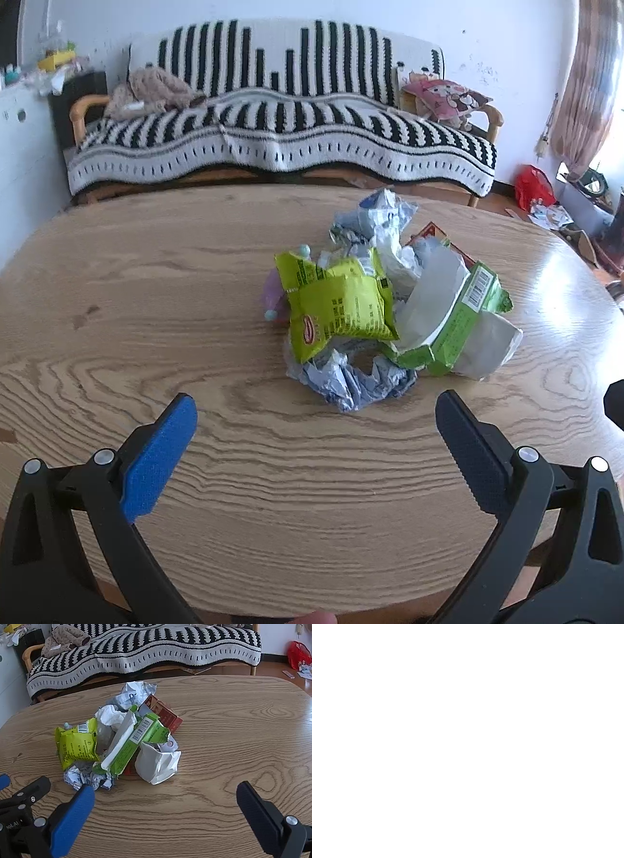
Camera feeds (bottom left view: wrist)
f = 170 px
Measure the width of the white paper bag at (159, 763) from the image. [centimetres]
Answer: 6.0
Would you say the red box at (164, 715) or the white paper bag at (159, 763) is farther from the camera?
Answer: red box
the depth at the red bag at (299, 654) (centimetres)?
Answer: 141.7
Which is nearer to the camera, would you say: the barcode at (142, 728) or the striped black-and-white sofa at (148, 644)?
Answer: barcode
